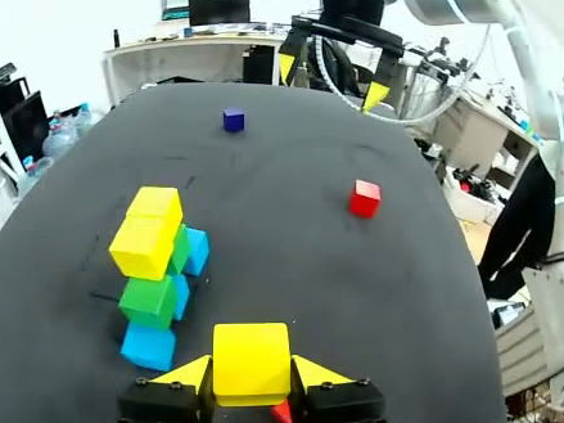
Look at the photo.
closer one? the surface at column 463, row 138 / the yellow cube near column 252, row 352
=> The yellow cube near column 252, row 352
What distance separates the surface at column 45, row 328 from the camera?
=> 166 mm
Let me check the distance from the surface at column 113, row 418 to the yellow cube near column 252, row 352.
=> 153 mm
Which one is more in the foreground, the surface at column 113, row 313 or the surface at column 132, row 193?
=> The surface at column 113, row 313
Looking at this photo, is the surface at column 150, row 147 or the surface at column 157, row 333 farther from where the picture was taken?
=> The surface at column 150, row 147
